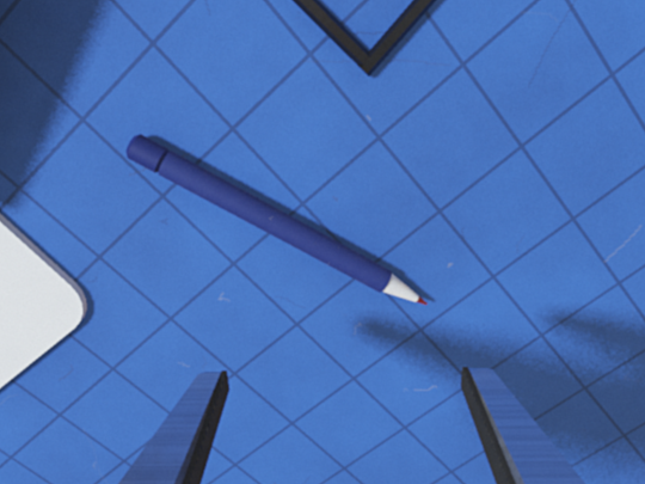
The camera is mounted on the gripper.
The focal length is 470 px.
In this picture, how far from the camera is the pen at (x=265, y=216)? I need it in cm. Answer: Around 13.0 cm
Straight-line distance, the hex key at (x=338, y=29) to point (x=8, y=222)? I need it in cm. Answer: Around 10.9 cm
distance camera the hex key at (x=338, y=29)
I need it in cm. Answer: Around 11.7 cm
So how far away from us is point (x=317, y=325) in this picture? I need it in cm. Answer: Around 15.2 cm
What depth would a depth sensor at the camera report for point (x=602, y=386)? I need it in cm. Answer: Around 16.2 cm
